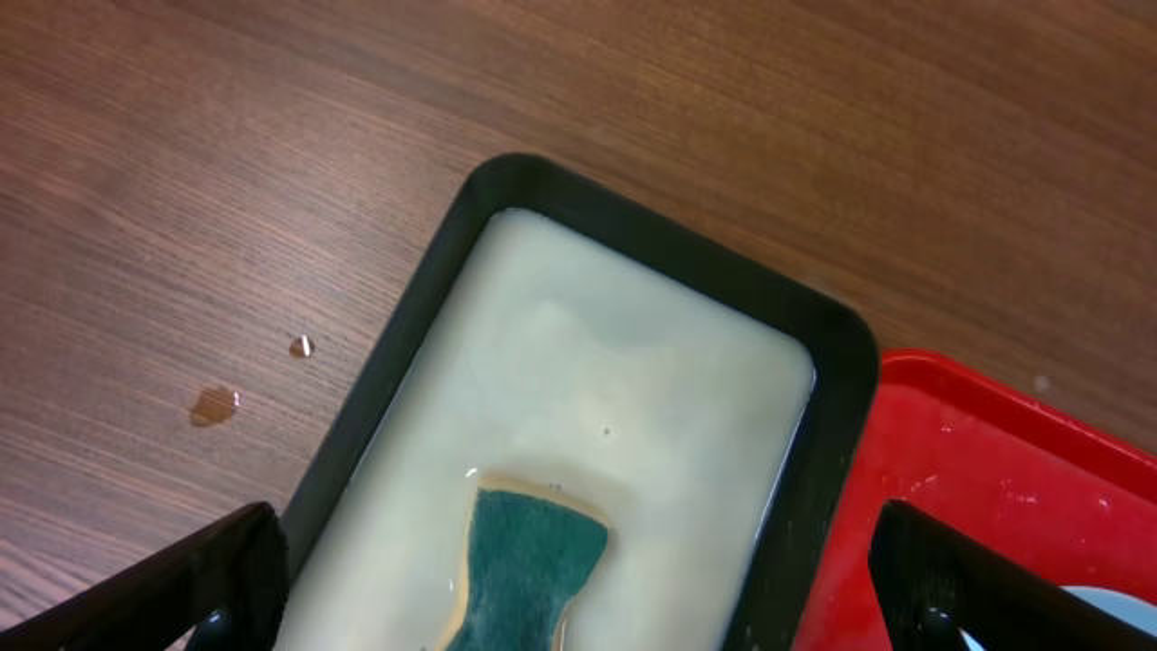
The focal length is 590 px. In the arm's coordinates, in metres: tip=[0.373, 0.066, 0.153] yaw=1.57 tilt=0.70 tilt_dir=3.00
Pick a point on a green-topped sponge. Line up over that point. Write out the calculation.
Green-topped sponge: pixel (536, 541)
Going straight down, the gripper lands at: (532, 492)
Error right in the image ≈ 0.002 m
Error up in the image ≈ -0.020 m
Image right, in the arm's axes = (cos(yaw), sin(yaw)) = (cos(1.57), sin(1.57)) = (0.001, 1.000)
Image up, in the arm's axes = (-sin(yaw), cos(yaw)) = (-1.000, 0.001)
Move = error right * image right + error up * image up = 0.002 * (0.001, 1.000) + (-0.020) * (-1.000, 0.001) = (0.020, 0.002) m
New position = tip + move = (0.373, 0.066) + (0.020, 0.002) = (0.393, 0.068) m
Distance to move = sqrt(0.020^2 + 0.002^2) = 0.02010 m
Already lined up (within 0.02 m)? 0.02010 >= 0.02, so no
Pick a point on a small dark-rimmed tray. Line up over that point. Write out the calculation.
Small dark-rimmed tray: pixel (516, 181)
Going straight down, the gripper lands at: (532, 492)
Error right in the image ≈ -0.012 m
Error up in the image ≈ 0.129 m
Image right, in the arm's axes = (cos(yaw), sin(yaw)) = (cos(1.57), sin(1.57)) = (0.001, 1.000)
Image up, in the arm's axes = (-sin(yaw), cos(yaw)) = (-1.000, 0.001)
Move = error right * image right + error up * image up = -0.012 * (0.001, 1.000) + 0.129 * (-1.000, 0.001) = (-0.129, -0.012) m
New position = tip + move = (0.373, 0.066) + (-0.129, -0.012) = (0.244, 0.054) m
Distance to move = sqrt((-0.129)^2 + (-0.012)^2) = 0.130 m
Already lined up (within 0.02 m)? 0.130 >= 0.02, so no
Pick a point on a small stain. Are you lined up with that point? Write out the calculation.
Small stain: pixel (219, 400)
Going straight down, the gripper lands at: (532, 492)
Error right in the image ≈ -0.132 m
Error up in the image ≈ 0.035 m
Image right, in the arm's axes = (cos(yaw), sin(yaw)) = (cos(1.57), sin(1.57)) = (0.001, 1.000)
Image up, in the arm's axes = (-sin(yaw), cos(yaw)) = (-1.000, 0.001)
Move = error right * image right + error up * image up = -0.132 * (0.001, 1.000) + 0.035 * (-1.000, 0.001) = (-0.035, -0.132) m
New position = tip + move = (0.373, 0.066) + (-0.035, -0.132) = (0.338, -0.066) m
Distance to move = sqrt((-0.035)^2 + (-0.132)^2) = 0.137 m
Lined up (within 0.02 m)? 0.137 >= 0.02, so no
